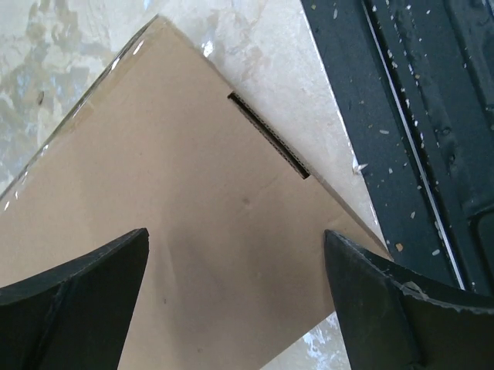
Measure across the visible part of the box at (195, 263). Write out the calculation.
Actual span ≈ 17.9 cm
Edge pixels: (59, 128), (282, 350)
Span in the image = √((282 - 59)² + (350 - 128)²) = 315 px
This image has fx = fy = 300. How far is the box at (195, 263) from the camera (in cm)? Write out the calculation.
Depth = focal length · actual span / span in the image = 300 · 17.9 / 315 = 17.0 cm
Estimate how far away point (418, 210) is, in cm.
20.2
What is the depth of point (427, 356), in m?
0.07
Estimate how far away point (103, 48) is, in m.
0.24
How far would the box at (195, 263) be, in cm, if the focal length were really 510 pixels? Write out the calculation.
Depth = focal length · actual span / span in the image = 510 · 17.9 / 315 = 29.0 cm
